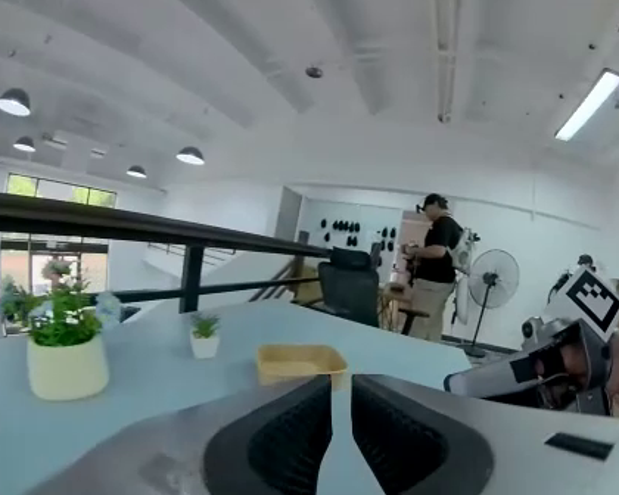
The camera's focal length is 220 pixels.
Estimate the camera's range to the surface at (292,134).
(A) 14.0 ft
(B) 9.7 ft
(A)
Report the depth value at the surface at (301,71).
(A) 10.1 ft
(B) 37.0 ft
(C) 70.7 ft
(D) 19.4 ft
(A)
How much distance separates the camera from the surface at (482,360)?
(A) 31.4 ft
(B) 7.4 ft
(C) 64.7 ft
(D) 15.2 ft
(B)
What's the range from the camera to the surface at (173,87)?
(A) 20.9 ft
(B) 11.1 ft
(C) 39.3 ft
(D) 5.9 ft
(B)
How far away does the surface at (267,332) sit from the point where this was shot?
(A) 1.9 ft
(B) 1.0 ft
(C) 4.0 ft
(A)
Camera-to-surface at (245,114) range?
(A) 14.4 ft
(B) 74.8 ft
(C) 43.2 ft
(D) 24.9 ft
(A)
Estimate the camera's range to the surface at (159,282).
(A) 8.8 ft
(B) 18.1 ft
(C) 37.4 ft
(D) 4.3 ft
(B)
